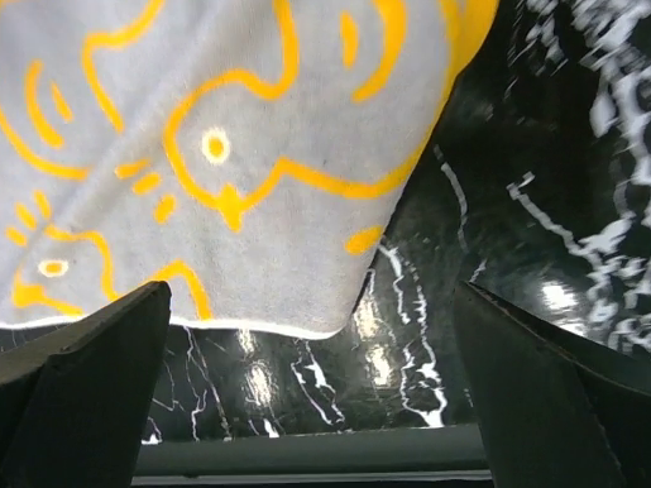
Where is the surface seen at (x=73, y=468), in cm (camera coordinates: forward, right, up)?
(9.2, -4.7, -4.2)

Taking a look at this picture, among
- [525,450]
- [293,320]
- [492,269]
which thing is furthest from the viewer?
[293,320]

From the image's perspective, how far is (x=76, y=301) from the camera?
34.4 cm

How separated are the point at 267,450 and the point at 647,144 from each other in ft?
0.902

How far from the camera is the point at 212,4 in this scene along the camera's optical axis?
25.2 cm

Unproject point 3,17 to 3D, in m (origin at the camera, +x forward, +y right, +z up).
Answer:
(0.300, -0.203, 0.143)

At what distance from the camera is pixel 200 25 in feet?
0.844

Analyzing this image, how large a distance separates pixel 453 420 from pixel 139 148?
23.6cm

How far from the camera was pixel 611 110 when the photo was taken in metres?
0.206

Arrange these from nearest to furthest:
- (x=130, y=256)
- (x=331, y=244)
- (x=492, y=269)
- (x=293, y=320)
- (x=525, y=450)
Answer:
(x=525, y=450) → (x=492, y=269) → (x=331, y=244) → (x=293, y=320) → (x=130, y=256)

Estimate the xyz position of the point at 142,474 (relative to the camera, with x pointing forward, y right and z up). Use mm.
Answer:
(380, -141, -178)

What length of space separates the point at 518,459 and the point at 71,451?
89mm

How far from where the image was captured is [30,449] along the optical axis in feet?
0.255

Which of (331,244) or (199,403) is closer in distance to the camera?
(331,244)

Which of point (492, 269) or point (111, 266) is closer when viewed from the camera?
point (492, 269)

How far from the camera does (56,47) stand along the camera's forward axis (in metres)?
0.292

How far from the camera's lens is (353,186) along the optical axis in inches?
9.83

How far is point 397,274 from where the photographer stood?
259 mm

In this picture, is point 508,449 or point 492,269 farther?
point 492,269

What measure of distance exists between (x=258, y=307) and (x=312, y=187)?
0.081m

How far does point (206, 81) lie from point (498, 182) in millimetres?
160

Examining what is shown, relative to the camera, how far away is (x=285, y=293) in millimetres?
279

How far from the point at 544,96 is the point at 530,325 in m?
0.142
